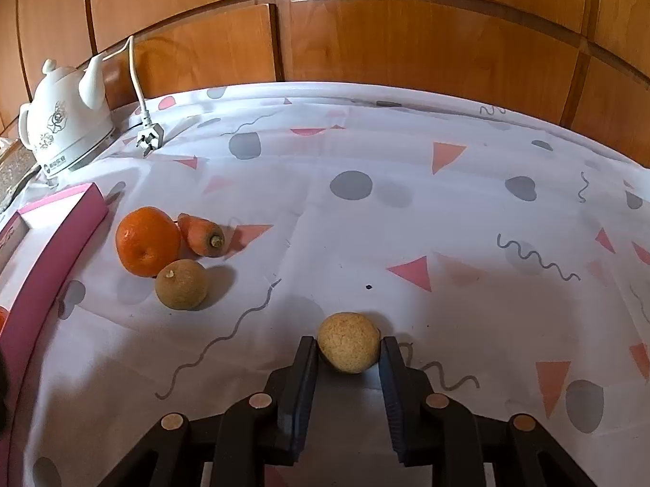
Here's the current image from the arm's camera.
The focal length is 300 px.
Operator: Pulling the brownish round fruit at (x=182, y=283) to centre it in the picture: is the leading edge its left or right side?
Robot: right
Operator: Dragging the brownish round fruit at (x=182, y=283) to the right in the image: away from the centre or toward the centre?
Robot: toward the centre
